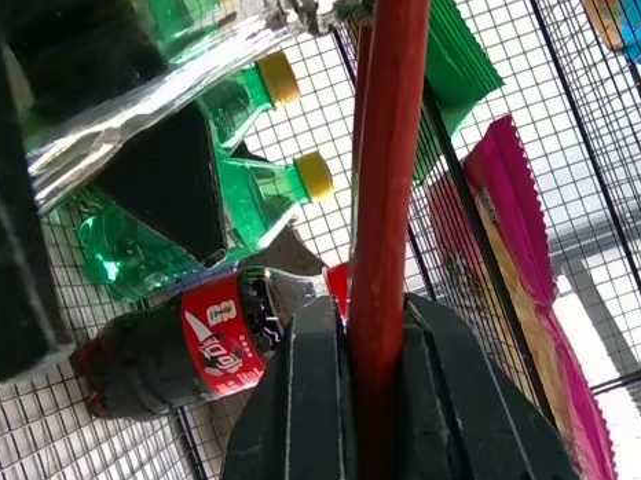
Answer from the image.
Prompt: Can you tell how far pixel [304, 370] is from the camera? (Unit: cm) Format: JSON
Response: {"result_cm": 7.3}

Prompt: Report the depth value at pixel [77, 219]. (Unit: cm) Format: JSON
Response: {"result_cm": 32.3}

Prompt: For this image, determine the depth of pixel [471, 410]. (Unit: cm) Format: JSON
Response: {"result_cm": 6.5}

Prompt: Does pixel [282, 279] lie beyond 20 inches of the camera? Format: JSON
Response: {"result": false}

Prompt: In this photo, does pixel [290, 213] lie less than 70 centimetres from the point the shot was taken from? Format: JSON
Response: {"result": true}

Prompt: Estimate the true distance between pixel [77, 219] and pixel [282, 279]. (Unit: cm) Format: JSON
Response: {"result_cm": 13.8}

